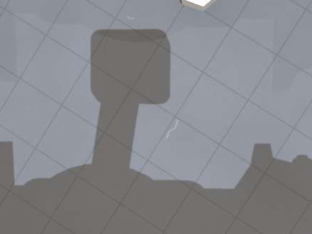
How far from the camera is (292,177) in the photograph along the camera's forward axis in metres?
0.169

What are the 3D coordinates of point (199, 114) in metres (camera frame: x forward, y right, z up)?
(0.172, 0.019, 0.001)

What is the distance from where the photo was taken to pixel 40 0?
0.178 m

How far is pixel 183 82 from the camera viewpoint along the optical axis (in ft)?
0.567

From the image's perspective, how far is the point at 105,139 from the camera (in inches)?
6.92

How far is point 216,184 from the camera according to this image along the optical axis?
17.2 centimetres

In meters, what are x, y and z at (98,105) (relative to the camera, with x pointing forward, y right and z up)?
(0.176, -0.025, 0.005)

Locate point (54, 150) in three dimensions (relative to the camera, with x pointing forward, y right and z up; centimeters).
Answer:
(17.8, -4.5, -1.5)

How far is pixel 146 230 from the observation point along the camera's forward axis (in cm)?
17.4

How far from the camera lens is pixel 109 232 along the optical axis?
0.176m

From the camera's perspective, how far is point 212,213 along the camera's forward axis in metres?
0.172

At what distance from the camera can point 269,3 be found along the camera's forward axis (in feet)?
0.557
